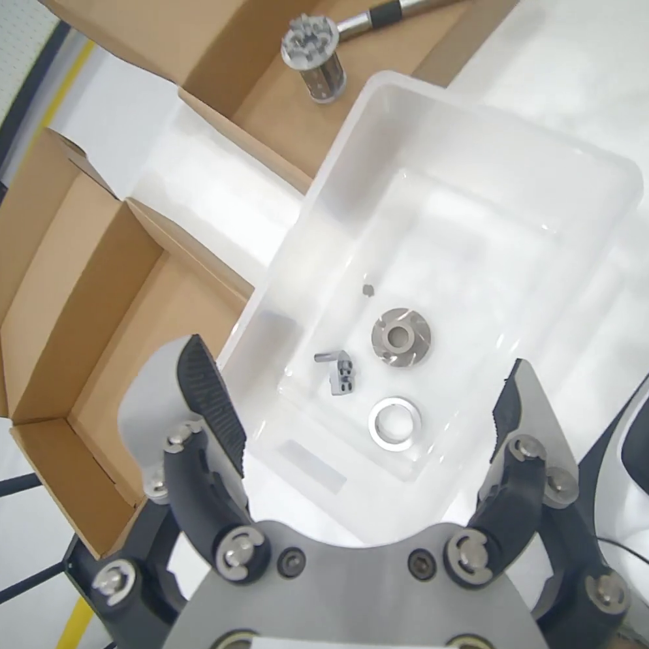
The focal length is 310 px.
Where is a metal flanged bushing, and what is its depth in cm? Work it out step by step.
Pixel: (400, 338)
Edge pixels: (400, 307), (400, 367)
Size in the image = 367 - 307 = 60 px
Actual size ≈ 5.5 cm
Distance = focal length · actual size / size in the image = 310 · 5.5 / 60 = 28.4 cm
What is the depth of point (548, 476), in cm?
8.1
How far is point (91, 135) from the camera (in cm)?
46.1
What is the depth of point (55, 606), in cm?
142.2
